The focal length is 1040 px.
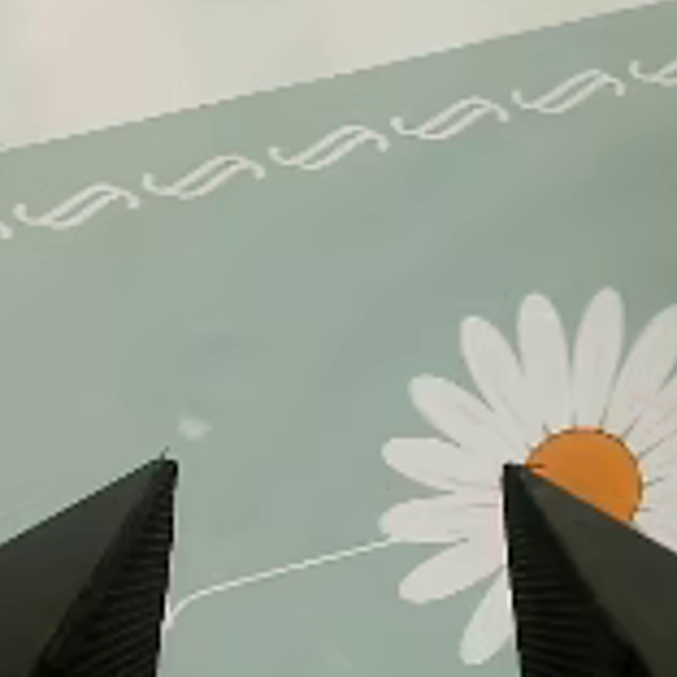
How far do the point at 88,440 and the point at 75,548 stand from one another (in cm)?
20.4

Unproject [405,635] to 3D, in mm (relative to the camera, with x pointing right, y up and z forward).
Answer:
(20, -88, 308)

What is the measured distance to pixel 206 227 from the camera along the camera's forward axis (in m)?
0.286

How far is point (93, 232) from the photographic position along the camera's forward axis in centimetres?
28.3

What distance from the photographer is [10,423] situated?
0.943 ft

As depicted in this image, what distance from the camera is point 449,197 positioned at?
0.292m

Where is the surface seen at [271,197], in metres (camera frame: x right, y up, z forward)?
(-0.018, 0.039, 0.287)

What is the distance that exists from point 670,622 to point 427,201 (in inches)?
8.67

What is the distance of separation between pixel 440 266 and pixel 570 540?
203 millimetres

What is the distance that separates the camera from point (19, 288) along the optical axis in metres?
0.283

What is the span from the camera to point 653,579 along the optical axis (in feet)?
0.288

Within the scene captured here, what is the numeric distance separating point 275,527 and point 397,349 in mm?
62

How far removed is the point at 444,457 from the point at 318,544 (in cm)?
4.4

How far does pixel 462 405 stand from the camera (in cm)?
30.1

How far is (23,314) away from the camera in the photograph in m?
0.284

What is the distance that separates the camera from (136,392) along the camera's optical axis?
290 millimetres

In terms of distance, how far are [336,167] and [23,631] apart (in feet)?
0.730

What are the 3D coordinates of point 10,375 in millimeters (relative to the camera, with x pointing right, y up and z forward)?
(-89, -10, 286)
